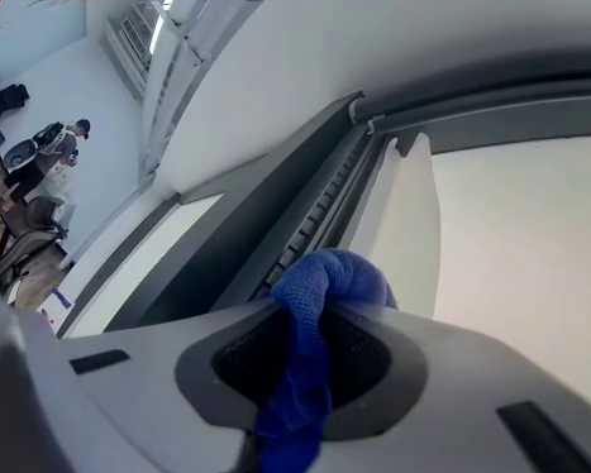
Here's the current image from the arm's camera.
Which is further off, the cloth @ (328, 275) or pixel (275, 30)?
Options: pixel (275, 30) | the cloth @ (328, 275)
pixel (275, 30)
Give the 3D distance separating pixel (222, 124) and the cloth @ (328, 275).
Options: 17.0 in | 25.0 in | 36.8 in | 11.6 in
25.0 in
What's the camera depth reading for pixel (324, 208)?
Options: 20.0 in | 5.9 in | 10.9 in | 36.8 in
5.9 in
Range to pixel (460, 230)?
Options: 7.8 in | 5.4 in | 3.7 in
5.4 in
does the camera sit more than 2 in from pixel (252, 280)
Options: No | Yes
Yes
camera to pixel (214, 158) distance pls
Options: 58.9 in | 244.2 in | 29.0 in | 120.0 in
29.0 in
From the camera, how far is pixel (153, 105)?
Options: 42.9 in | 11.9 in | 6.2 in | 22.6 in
42.9 in
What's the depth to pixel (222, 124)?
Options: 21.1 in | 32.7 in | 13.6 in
21.1 in
